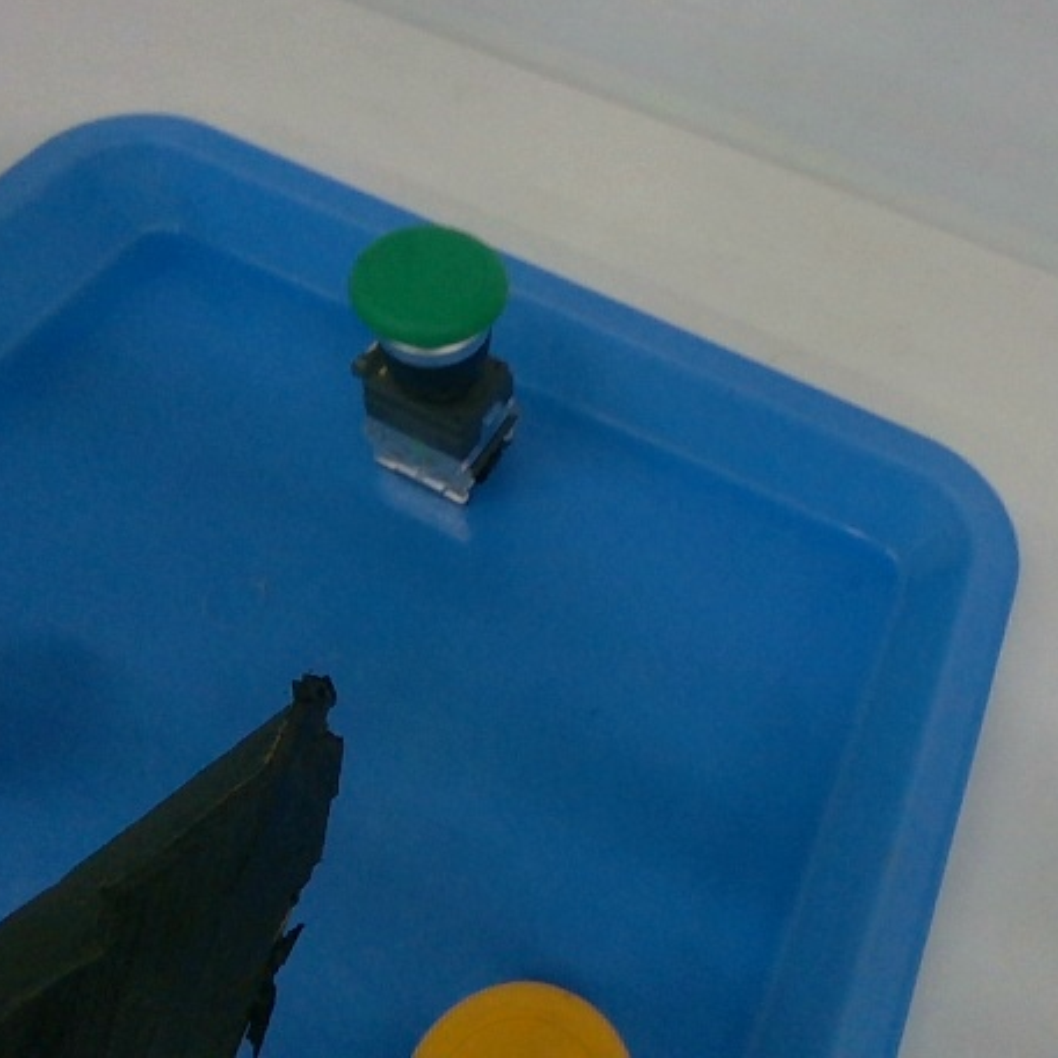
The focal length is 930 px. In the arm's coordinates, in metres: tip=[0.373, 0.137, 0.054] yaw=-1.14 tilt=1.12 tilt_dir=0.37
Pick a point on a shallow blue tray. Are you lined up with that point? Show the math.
Shallow blue tray: at (667, 687)
Spot straight below the gripper: (604, 957)
Offset right in the image ≈ 0.014 m
Offset up in the image ≈ 0.069 m
Image right, in the arm's axes = (cos(yaw), sin(yaw)) = (cos(-1.14), sin(-1.14)) = (0.418, -0.909)
Image up, in the arm's axes = (-sin(yaw), cos(yaw)) = (0.909, 0.418)
Move = offset right × image right + offset up × image up = 0.014 × (0.418, -0.909) + 0.069 × (0.909, 0.418) = (0.069, 0.016) m
New position = tip + move = (0.373, 0.137) + (0.069, 0.016) = (0.442, 0.153) m
Distance to move = √(0.069² + 0.016²) = 0.071 m
Lined up (within 0.02 m)? 0.071 ≥ 0.02, so no
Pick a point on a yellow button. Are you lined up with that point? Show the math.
Yellow button: at (520, 1017)
Spot straight below the gripper: (604, 957)
Offset right in the image ≈ -0.019 m
Offset up in the image ≈ -0.015 m
Image right, in the arm's axes = (cos(yaw), sin(yaw)) = (cos(-1.14), sin(-1.14)) = (0.418, -0.909)
Image up, in the arm's axes = (-sin(yaw), cos(yaw)) = (0.909, 0.418)
Move = offset right × image right + offset up × image up = -0.019 × (0.418, -0.909) + (-0.015) × (0.909, 0.418) = (-0.022, 0.011) m
New position = tip + move = (0.373, 0.137) + (-0.022, 0.011) = (0.351, 0.148) m
Distance to move = √((-0.022)² + 0.011²) = 0.025 m
Lined up (within 0.02 m)? 0.025 ≥ 0.02, so no
